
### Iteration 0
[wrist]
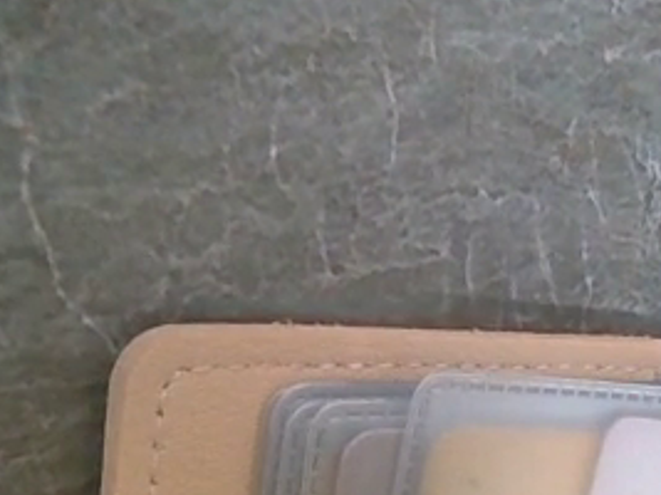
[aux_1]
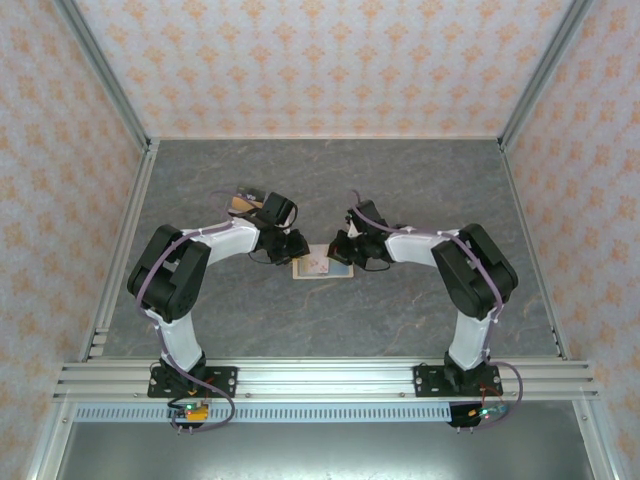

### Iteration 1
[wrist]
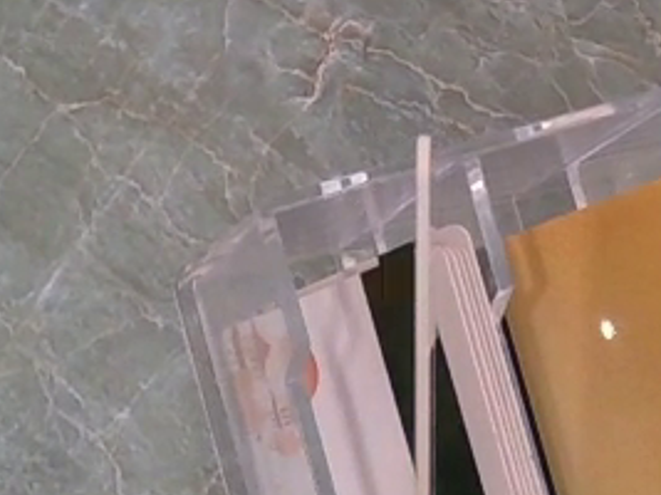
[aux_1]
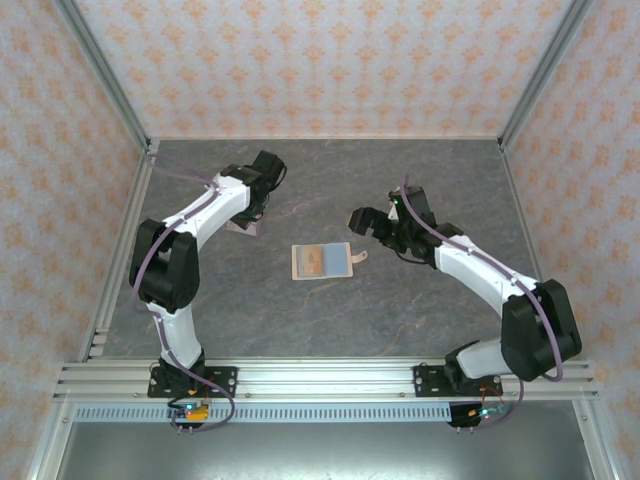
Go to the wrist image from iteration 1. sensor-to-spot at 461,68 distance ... 21.1 cm
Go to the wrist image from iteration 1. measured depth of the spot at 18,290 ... 19.5 cm
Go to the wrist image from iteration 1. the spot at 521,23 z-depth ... 21.4 cm
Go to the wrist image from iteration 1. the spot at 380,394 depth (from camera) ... 16.1 cm
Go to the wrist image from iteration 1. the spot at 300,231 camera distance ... 20.1 cm
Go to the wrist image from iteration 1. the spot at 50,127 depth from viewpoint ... 20.3 cm
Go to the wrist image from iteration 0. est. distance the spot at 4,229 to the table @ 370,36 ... 3.3 cm
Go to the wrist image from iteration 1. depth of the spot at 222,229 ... 20.0 cm
